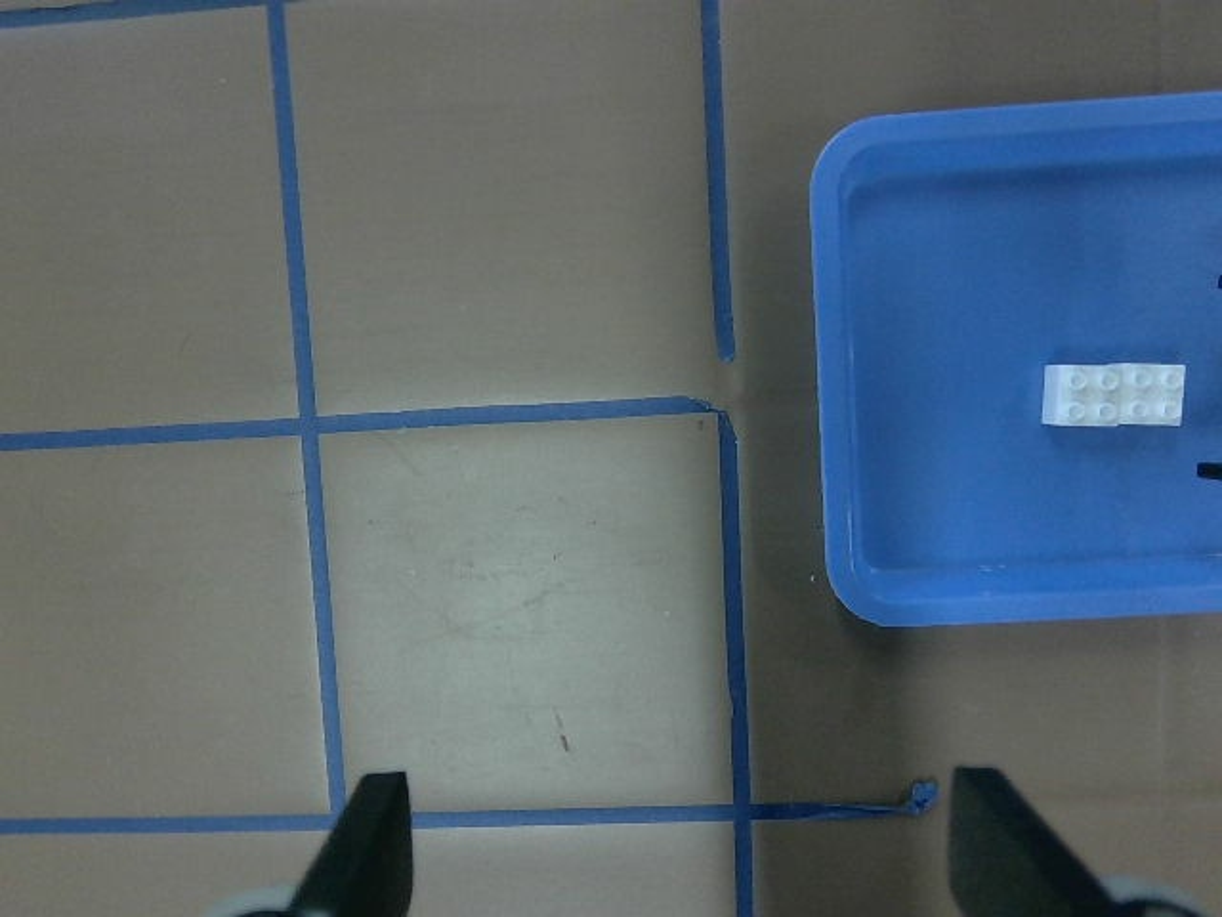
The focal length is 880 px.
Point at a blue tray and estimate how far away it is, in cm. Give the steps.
Position in the image: (995, 243)
Endpoints: (1014, 107), (1034, 617)
Apparent size = √((1034 - 1014)² + (617 - 107)²) = 510 px
Real size ≈ 26.4 cm
Depth = focal length · real size / apparent size = 880 · 26.4 / 510 = 45.6 cm
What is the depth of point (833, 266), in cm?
46.0
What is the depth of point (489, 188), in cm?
50.0
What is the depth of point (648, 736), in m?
0.52
